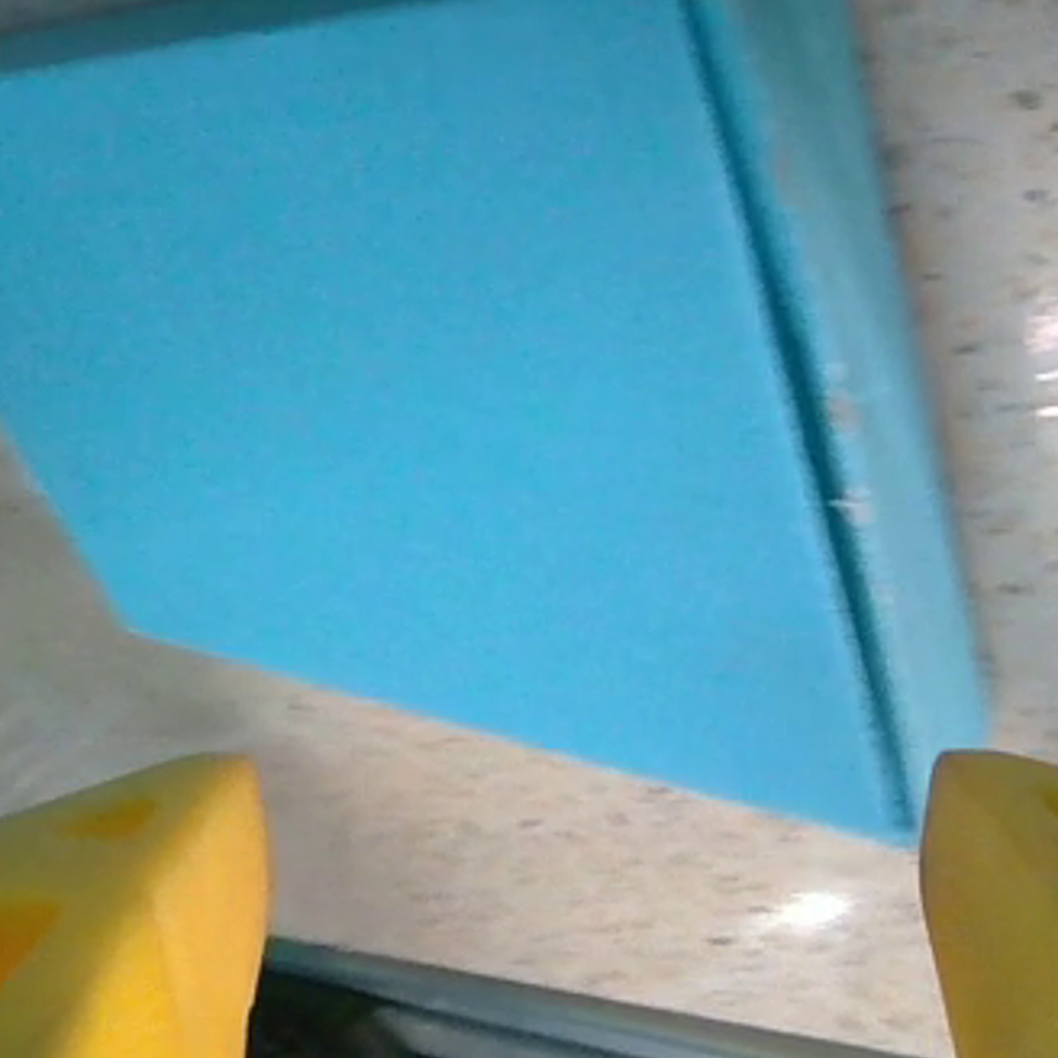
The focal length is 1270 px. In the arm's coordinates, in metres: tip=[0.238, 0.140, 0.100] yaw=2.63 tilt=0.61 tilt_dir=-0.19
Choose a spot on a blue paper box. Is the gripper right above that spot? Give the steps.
Blue paper box: pixel (430, 317)
Where the gripper would land: (1000, 258)
Gap right in the picture ≈ -0.066 m
Gap up in the picture ≈ -0.017 m
Picture right, in the arm's axes = (cos(yaw), sin(yaw)) = (cos(2.63), sin(2.63)) = (-0.872, 0.490)
Picture up, in the arm's axes = (-sin(yaw), cos(yaw)) = (-0.490, -0.872)
Move = gap right · picture right + gap up · picture up = -0.066 · (-0.872, 0.490) + (-0.017) · (-0.490, -0.872) = (0.066, -0.018) m
Goal = tip + move = (0.238, 0.140) + (0.066, -0.018) = (0.304, 0.122) m
Distance to move = √(0.066² + (-0.018)²) = 0.068 m
Lined up (within 0.02 m)? 0.068 ≥ 0.02, so no
